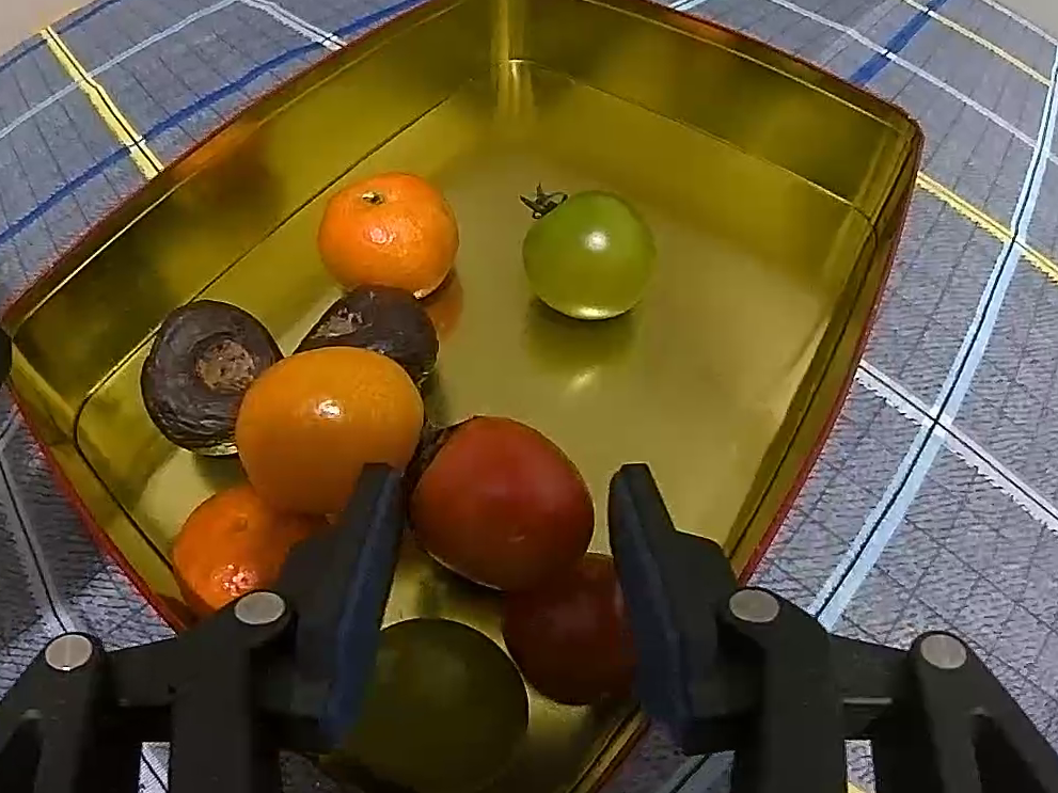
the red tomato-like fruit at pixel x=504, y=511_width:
3.4 cm
